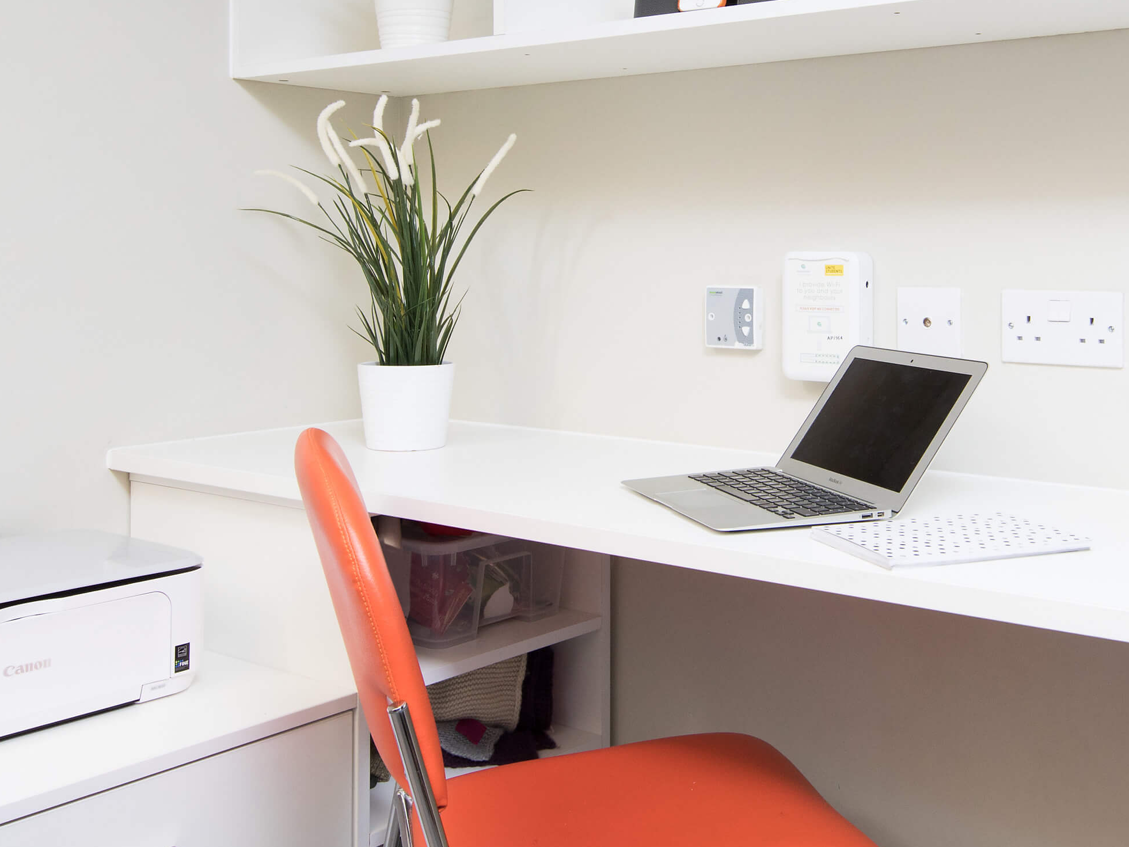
Input: Could you work out the distance between the white wireless keyboard located at 950,539 and the point at 33,720?
A: 0.89 meters
B: 1.57 meters
Output: A
Input: Work out how far the laptop located at 839,449 is from the camera's viewpoint.
A: 1.06 meters
B: 2.49 meters
C: 3.81 meters
D: 1.63 meters
Output: D
Input: How much distance separates the camera from the white wireless keyboard located at 950,539?
A: 0.97 meters
B: 1.37 meters
Output: B
Input: In terms of distance from the camera, does the point at 33,720 exceed the point at 186,125?
A: Yes
B: No
Output: B
